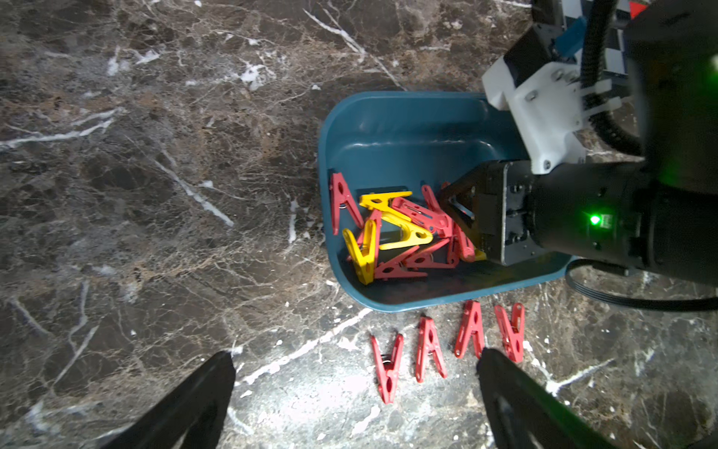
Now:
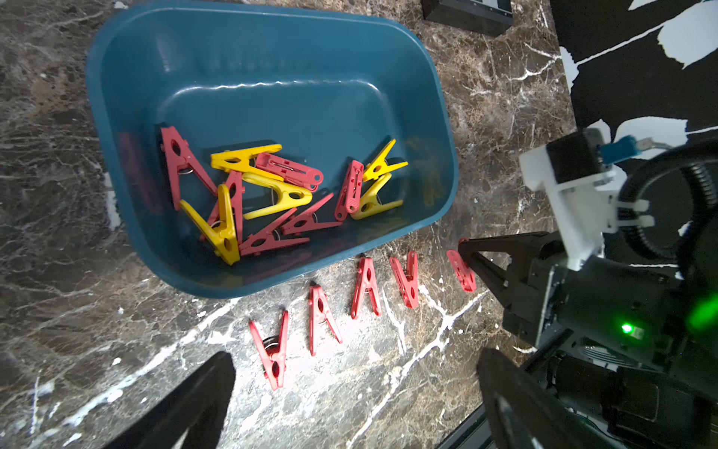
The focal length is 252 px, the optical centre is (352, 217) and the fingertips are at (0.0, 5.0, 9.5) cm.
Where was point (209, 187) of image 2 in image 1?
[358, 220]
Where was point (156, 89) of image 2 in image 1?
[332, 145]
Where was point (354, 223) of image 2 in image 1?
[465, 268]
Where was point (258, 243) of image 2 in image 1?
[387, 271]
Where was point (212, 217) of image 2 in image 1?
[358, 244]
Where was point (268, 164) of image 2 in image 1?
[401, 207]
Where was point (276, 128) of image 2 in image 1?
[409, 176]
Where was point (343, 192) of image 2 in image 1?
[455, 239]
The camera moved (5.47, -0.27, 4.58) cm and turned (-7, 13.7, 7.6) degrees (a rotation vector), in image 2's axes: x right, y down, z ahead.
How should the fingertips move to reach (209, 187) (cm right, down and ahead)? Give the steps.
Same point in image 1: (358, 220)
Lens distortion: small
Without the rotation = (358, 220) rotated by (7, -13.7, -7.6) degrees = (295, 192)
Shift in x = 295 − 209 = 86 px
Pixels from centre = 295 − 352 = -57 px
Depth = (focal length × move right − pixels from centre × move ahead) / shift = (252 × 5.47 − (-57) × 4.58) / 86 = (1378.44 − (-261.06)) / 86 = 1639.5 / 86 = 19.1 cm
Right of the camera = (x − centre x) × depth / focal length = (209 − 352) × 19.1 / 252 = -10.8 cm
Down from the camera = (y − centre y) × depth / focal length = (187 − 217) × 19.1 / 252 = -2.3 cm
Offset = (right, down, depth) − fingertips = (-10.8, -2.3, 19.1) − (0.0, 5.0, 9.5) = (-10.8, -7.3, 9.6) cm
If I closed now, would that point be between the fingertips? no
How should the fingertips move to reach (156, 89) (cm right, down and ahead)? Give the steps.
Same point in image 1: (332, 145)
Lens distortion: small
Without the rotation = (332, 145) rotated by (7, -13.7, -7.6) degrees = (254, 113)
Shift in x = 254 − 156 = 98 px
Pixels from centre = 254 − 352 = -98 px
Depth = (focal length × move right − pixels from centre × move ahead) / shift = (252 × 5.47 − (-98) × 4.58) / 98 = (1378.44 − (-448.84)) / 98 = 1827.28 / 98 = 18.6 cm
Right of the camera ≈ -14.5 cm
Down from the camera ≈ -9.0 cm
Offset = (right, down, depth) − fingertips = (-14.5, -9.0, 18.6) − (0.0, 5.0, 9.5) = (-14.5, -14.0, 9.1) cm
If I closed now, would that point be between the fingertips? no
